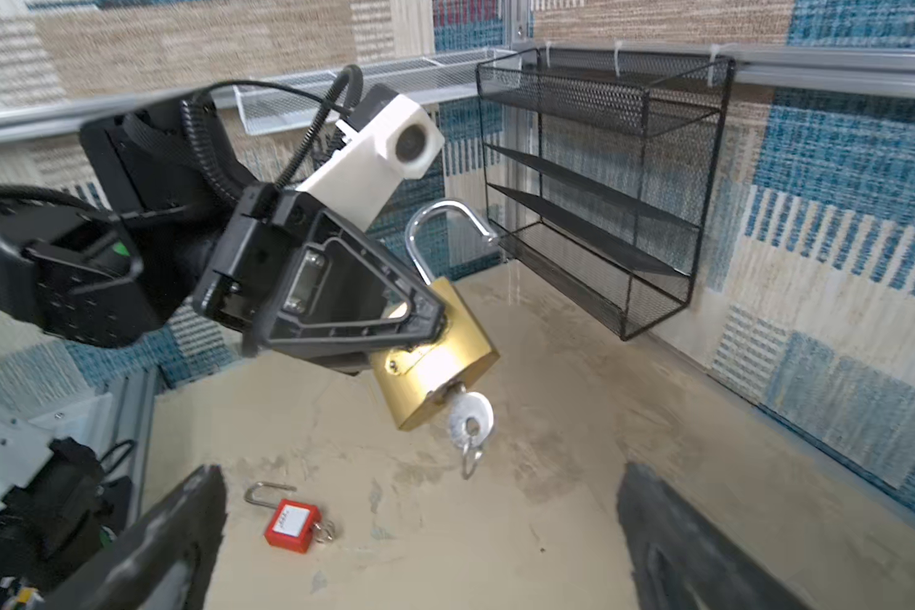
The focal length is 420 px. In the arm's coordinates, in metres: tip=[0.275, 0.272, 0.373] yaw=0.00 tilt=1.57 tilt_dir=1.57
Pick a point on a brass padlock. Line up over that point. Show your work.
Brass padlock: pixel (423, 370)
Going straight down, the gripper lands: below the image
Error right in the image ≈ 0.000 m
Error up in the image ≈ 0.063 m
Image right, in the arm's axes = (cos(yaw), sin(yaw)) = (cos(0.00), sin(0.00)) = (1.000, 0.000)
Image up, in the arm's axes = (-sin(yaw), cos(yaw)) = (0.000, 1.000)
Move = error right · image right + error up · image up = 0.000 · (1.000, 0.000) + 0.063 · (0.000, 1.000) = (0.000, 0.063) m
New position = tip + move = (0.275, 0.272) + (0.000, 0.063) = (0.275, 0.335) m
Length of the move = √(0.000² + 0.063²) = 0.063 m
Lined up already (within 0.02 m)? 0.063 ≥ 0.02, so no
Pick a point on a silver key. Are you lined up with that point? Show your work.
Silver key: pixel (472, 416)
Going straight down, the gripper lands: below the image
Error right in the image ≈ 0.017 m
Error up in the image ≈ 0.052 m
Image right, in the arm's axes = (cos(yaw), sin(yaw)) = (cos(0.00), sin(0.00)) = (1.000, 0.000)
Image up, in the arm's axes = (-sin(yaw), cos(yaw)) = (0.000, 1.000)
Move = error right · image right + error up · image up = 0.017 · (1.000, 0.000) + 0.052 · (0.000, 1.000) = (0.017, 0.052) m
New position = tip + move = (0.275, 0.272) + (0.017, 0.052) = (0.292, 0.324) m
Length of the move = √(0.017² + 0.052²) = 0.055 m
Lined up (within 0.02 m)? 0.055 ≥ 0.02, so no
